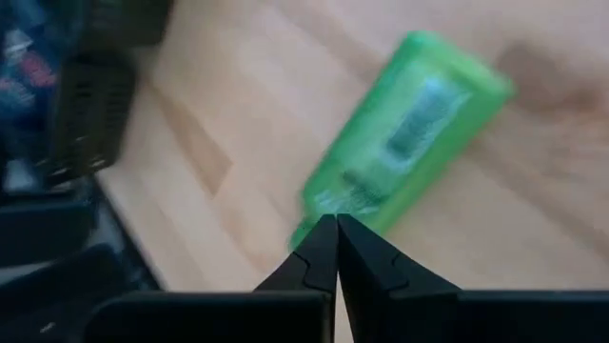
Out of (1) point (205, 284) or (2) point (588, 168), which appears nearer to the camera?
(2) point (588, 168)

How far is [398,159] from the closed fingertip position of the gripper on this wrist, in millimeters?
30

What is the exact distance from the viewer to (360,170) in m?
0.110

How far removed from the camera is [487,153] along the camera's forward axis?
110 millimetres

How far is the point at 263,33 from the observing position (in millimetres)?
159

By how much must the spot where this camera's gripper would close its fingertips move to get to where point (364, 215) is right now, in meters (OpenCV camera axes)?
(0.009, -0.003, 0.003)

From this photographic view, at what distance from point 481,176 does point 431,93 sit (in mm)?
41

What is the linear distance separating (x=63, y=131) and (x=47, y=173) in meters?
0.040

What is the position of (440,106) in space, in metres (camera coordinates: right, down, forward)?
(0.039, -0.020, 0.093)

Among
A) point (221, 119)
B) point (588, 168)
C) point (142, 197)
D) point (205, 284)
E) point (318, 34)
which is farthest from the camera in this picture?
point (142, 197)

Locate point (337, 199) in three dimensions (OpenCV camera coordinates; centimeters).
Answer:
(1.0, 1.0, 11.6)

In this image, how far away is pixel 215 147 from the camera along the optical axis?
0.625ft

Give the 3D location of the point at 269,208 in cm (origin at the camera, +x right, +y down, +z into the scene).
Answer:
(-2.3, 2.0, 17.2)

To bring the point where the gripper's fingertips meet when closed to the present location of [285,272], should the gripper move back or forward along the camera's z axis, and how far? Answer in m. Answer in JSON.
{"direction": "back", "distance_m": 0.045}

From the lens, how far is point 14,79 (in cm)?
21.7

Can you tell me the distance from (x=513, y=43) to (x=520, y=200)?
53 millimetres

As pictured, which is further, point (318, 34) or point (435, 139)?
point (318, 34)

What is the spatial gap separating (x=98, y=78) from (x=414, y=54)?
7.88 inches

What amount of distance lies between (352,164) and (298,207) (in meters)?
0.058

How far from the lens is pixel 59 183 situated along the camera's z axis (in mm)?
227

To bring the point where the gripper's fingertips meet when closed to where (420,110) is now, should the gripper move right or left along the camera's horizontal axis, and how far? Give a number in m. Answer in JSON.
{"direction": "right", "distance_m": 0.024}

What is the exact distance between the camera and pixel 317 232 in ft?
0.284

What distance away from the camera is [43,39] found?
18.6 centimetres

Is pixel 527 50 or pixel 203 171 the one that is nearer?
pixel 527 50

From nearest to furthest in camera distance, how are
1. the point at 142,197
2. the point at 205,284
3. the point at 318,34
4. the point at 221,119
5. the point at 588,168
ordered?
the point at 588,168, the point at 318,34, the point at 221,119, the point at 205,284, the point at 142,197

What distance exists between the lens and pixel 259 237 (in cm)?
18.0

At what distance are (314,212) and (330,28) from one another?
82 mm
